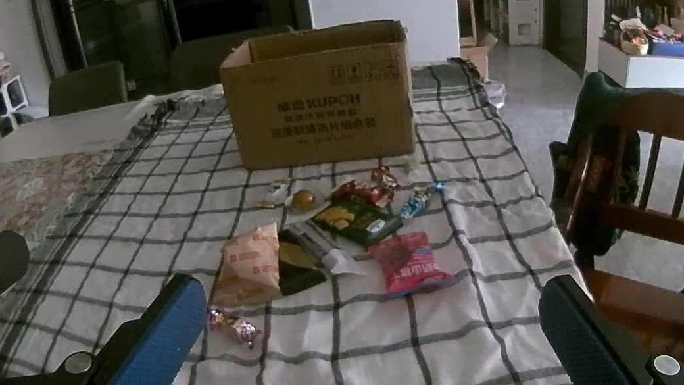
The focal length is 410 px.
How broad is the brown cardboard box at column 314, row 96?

Around 23.2 cm across.

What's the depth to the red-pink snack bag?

Depth: 34.3 cm.

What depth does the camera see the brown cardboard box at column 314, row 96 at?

49.1 cm from the camera.

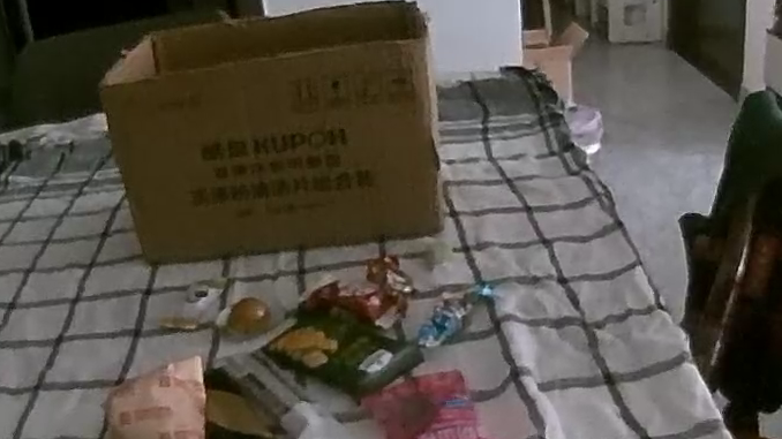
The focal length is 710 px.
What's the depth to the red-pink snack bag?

Depth: 34.1 cm.

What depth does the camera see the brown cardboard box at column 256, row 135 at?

49.1 cm from the camera.

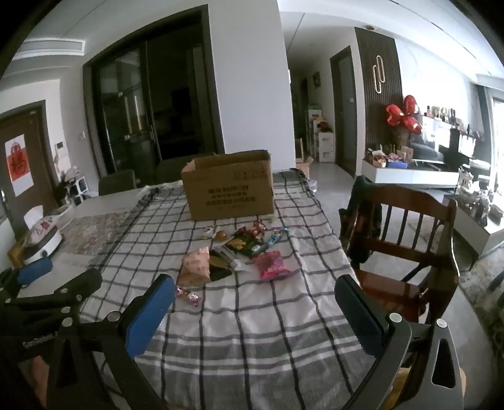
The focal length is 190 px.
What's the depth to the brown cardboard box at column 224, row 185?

Depth: 49.0 cm.

